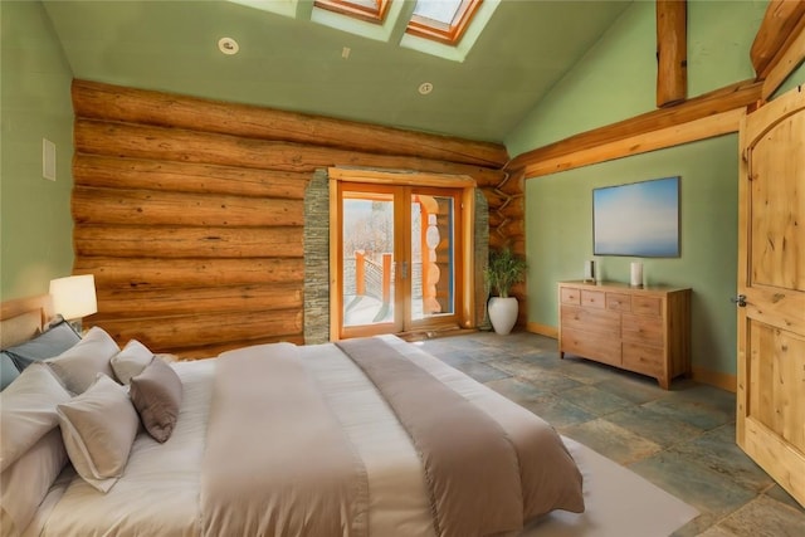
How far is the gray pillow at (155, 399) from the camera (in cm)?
172.0
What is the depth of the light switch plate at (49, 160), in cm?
304.7
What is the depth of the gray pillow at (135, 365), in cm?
213.5
